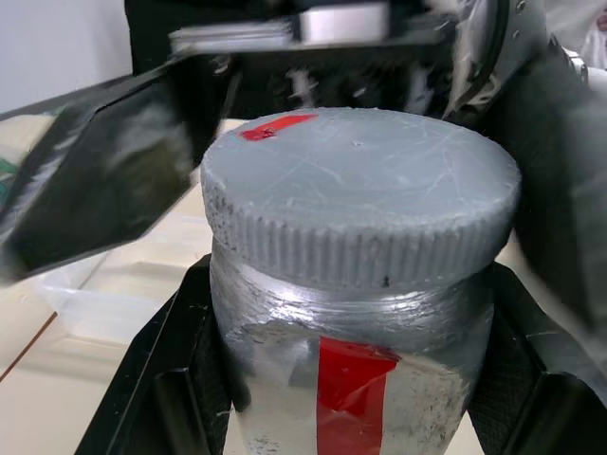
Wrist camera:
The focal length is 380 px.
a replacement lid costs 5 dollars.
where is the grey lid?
on top of the container
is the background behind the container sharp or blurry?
blurry
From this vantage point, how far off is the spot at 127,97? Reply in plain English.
67 mm or so.
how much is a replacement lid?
a replacement lid costs 5 dollars.
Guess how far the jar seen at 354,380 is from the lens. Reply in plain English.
Roughly 58 mm.
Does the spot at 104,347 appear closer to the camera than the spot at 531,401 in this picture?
No.
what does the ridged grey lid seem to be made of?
it looks like it's made of hard plastic.
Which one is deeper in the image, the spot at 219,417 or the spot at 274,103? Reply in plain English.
The spot at 274,103 is more distant.
